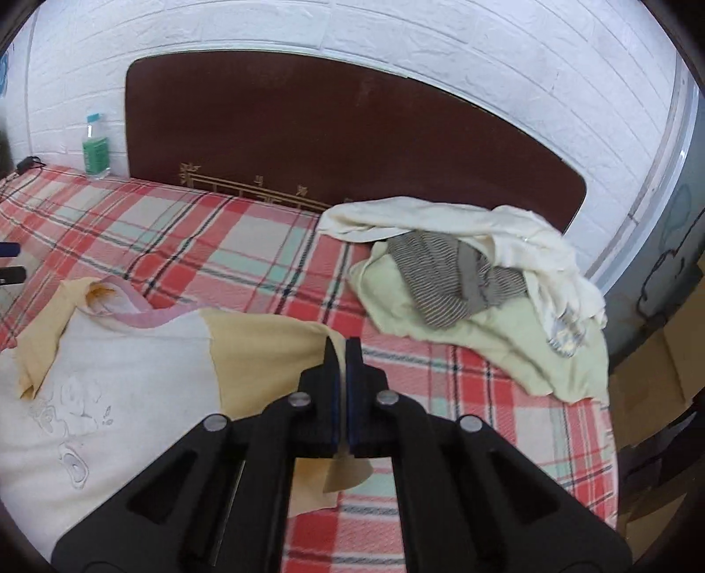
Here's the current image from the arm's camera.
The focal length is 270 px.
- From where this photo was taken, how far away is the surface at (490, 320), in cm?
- approx. 27.0 centimeters
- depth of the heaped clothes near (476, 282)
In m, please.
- approx. 0.281 meters
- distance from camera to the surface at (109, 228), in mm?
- approx. 294 millimeters
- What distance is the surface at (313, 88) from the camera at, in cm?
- approx. 30.2 centimeters
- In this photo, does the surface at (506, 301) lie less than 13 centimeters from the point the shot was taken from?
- nope
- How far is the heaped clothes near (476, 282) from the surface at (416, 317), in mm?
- approx. 82 millimeters
